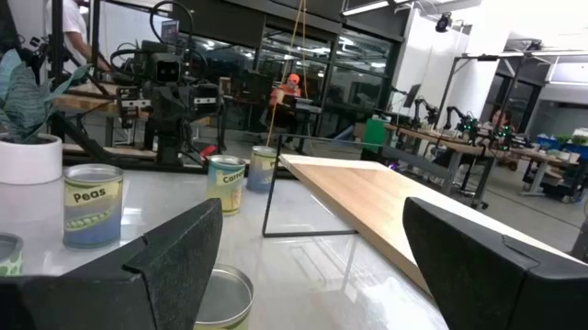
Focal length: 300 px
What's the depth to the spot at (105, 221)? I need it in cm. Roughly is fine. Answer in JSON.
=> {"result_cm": 38}
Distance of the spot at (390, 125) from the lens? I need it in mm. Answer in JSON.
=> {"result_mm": 3943}
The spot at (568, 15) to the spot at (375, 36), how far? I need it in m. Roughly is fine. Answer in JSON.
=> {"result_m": 2.54}
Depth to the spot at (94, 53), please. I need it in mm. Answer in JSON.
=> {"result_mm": 1954}
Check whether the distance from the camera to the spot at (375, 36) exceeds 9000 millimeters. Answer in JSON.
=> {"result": false}
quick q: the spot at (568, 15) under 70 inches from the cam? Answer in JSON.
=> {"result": false}
